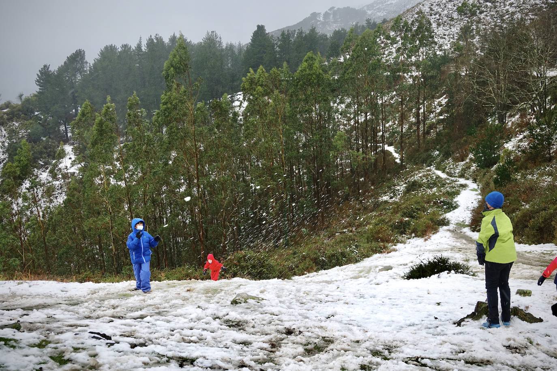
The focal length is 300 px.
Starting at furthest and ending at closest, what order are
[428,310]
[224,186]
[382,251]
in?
[224,186] → [382,251] → [428,310]

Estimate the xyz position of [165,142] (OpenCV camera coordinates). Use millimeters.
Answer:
(-8260, -3118, 22203)

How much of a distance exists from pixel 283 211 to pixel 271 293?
64.0 feet

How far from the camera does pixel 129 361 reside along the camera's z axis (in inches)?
125

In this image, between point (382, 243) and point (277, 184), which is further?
point (277, 184)

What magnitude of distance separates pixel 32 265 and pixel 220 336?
39186 millimetres

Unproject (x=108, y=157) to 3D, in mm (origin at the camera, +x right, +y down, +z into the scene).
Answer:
(-12855, -2135, 23078)

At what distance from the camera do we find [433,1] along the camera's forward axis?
241 feet

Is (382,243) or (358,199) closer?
(382,243)

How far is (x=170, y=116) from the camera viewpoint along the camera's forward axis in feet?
67.8

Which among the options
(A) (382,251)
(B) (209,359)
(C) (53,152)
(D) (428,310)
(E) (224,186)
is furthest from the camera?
(C) (53,152)

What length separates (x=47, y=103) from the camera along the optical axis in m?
74.1

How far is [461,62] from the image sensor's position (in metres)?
38.6

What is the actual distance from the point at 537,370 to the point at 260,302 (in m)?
4.28

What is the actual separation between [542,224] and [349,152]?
687 inches

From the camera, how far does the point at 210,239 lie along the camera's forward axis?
27.6m

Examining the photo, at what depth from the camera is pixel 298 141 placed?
2686cm

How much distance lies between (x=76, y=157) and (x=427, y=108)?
133 ft

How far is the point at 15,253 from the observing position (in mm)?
30703

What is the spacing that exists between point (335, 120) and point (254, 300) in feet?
92.3

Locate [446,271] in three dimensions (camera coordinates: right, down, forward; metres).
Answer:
(4.62, 2.35, 8.36)

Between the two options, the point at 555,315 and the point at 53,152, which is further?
the point at 53,152

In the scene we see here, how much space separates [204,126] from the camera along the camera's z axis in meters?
23.4
